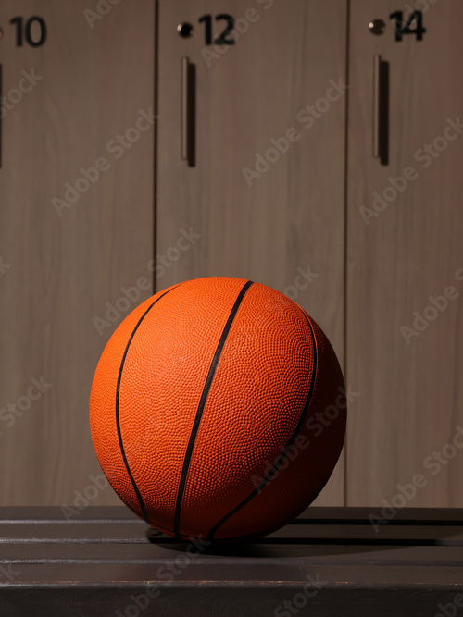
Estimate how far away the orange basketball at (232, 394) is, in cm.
165.1
